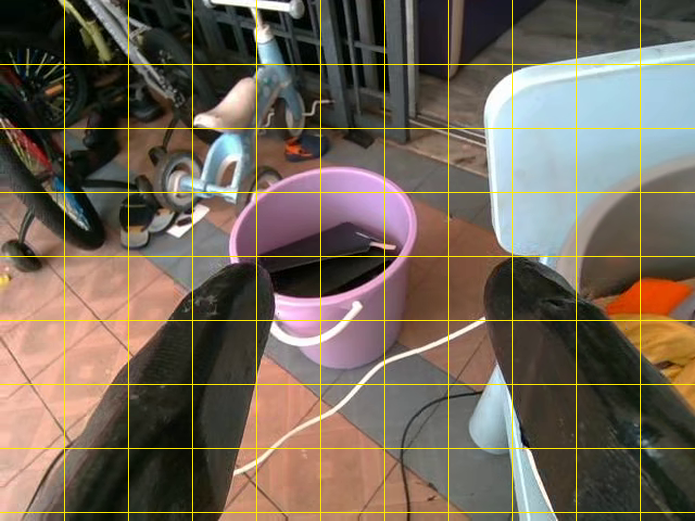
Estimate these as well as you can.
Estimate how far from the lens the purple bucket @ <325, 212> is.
As far as I can tell, the purple bucket @ <325, 212> is 92.5 centimeters from the camera.
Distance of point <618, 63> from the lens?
In camera coordinates, point <618, 63> has a depth of 34.5 centimeters.
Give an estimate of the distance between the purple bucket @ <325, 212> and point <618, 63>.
A string stretched from the purple bucket @ <325, 212> to point <618, 63> would measure 64.0 centimeters.
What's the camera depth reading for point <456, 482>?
In camera coordinates, point <456, 482> has a depth of 76.6 centimeters.
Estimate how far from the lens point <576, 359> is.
The distance between the lens and point <576, 359> is 6.5 centimeters.
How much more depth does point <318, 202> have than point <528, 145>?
Seen from the camera, point <318, 202> lies further off than point <528, 145> by about 52.8 centimeters.
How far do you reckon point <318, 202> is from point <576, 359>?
distance from point <318, 202> to point <576, 359> is roughly 86.4 centimeters
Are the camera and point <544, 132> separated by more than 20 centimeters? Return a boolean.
true
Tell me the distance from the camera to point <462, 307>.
The depth of point <462, 307> is 96.9 centimeters.
